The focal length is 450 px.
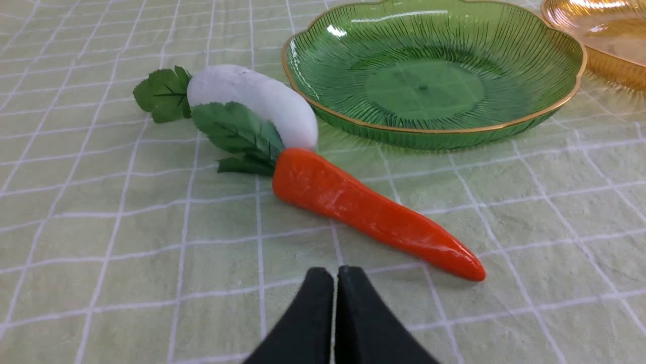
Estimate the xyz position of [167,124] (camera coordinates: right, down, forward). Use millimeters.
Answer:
(-135, -54, 390)

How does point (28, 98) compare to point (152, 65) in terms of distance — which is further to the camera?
point (152, 65)

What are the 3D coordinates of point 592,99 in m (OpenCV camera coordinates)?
(0.228, -0.075, 0.390)

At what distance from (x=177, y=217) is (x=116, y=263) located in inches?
1.85

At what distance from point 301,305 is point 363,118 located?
0.302 meters

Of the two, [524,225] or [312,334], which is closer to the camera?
[312,334]

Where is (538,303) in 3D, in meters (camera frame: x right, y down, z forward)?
(0.115, 0.062, 0.247)

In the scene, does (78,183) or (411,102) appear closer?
(78,183)

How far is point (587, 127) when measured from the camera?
36.2 cm

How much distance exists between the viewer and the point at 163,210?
311mm

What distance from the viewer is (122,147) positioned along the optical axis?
368mm

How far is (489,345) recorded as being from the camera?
230 millimetres

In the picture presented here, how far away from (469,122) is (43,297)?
32.1 centimetres

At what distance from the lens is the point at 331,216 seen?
0.289 meters

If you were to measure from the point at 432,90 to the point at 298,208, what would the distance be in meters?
0.186

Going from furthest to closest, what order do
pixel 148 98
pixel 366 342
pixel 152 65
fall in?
pixel 152 65 → pixel 148 98 → pixel 366 342

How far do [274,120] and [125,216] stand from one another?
0.119m

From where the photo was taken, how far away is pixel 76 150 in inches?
14.50

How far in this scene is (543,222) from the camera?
29.0 cm

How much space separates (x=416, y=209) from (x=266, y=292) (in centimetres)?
11.3

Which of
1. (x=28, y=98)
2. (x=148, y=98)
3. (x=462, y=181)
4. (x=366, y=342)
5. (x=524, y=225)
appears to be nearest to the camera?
(x=366, y=342)

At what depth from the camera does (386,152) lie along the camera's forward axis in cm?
34.8

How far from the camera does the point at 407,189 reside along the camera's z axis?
0.317 m
